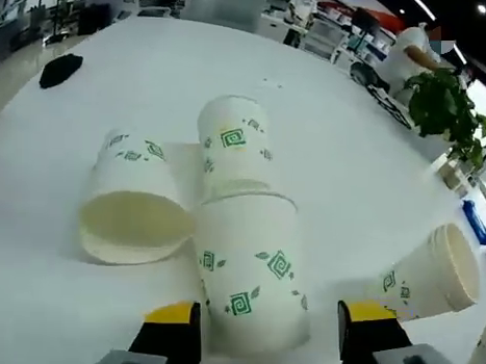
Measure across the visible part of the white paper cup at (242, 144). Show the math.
True size ≈ 5.1 cm
Edges: (202, 150), (267, 141)
Size in pixels = √((267 − 202)² + (150 − 141)²) = 66 px
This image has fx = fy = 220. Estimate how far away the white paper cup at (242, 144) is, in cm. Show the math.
Depth = focal length × true size / size in pixels = 220 × 5.1 / 66 = 17.0 cm
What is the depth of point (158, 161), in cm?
11.9
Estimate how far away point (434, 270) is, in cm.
12.1
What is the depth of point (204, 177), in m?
0.157
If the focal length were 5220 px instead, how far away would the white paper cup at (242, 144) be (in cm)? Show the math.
Depth = focal length × true size / size in pixels = 5220 × 5.1 / 66 = 403.4 cm
